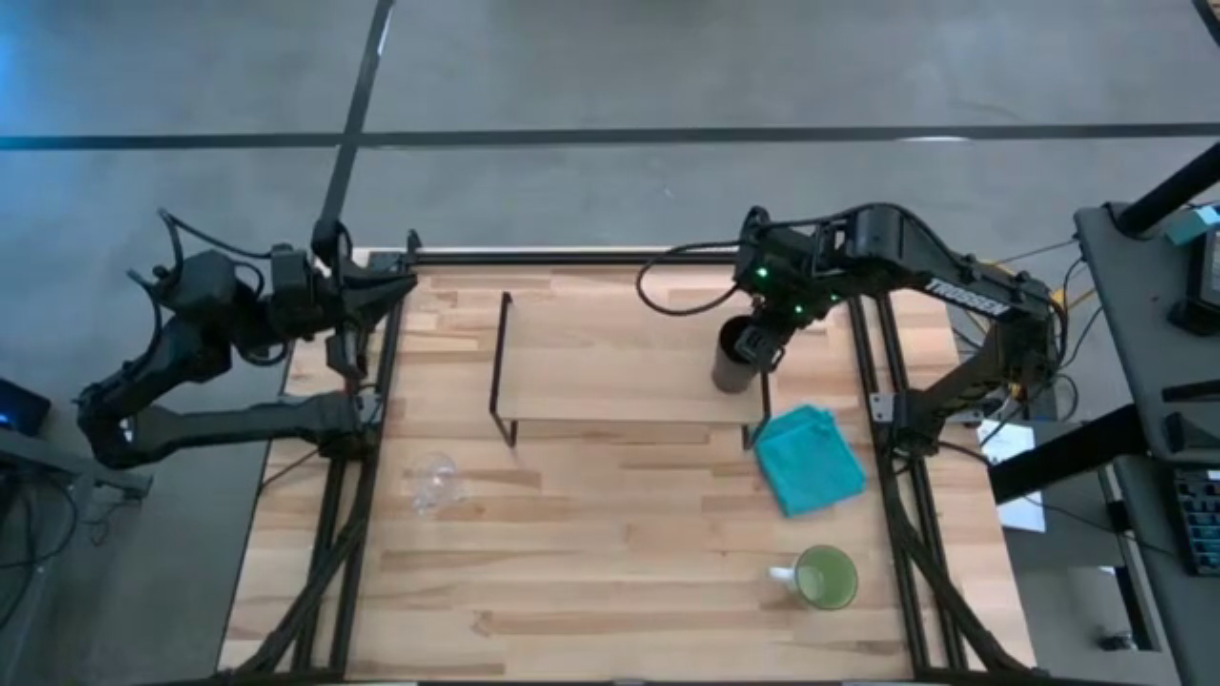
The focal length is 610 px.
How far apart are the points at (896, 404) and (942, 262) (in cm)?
38.8
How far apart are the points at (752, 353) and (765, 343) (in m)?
0.02
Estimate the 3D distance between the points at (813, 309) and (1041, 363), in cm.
24.0
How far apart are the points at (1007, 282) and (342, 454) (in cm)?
91.8
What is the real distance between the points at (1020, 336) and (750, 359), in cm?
28.1
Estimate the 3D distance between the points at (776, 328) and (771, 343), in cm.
2.5
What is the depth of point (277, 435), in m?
0.88
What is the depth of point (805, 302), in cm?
68.4
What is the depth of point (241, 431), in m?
0.84
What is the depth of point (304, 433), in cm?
88.9
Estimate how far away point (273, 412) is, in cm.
87.5
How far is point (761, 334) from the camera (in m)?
0.72
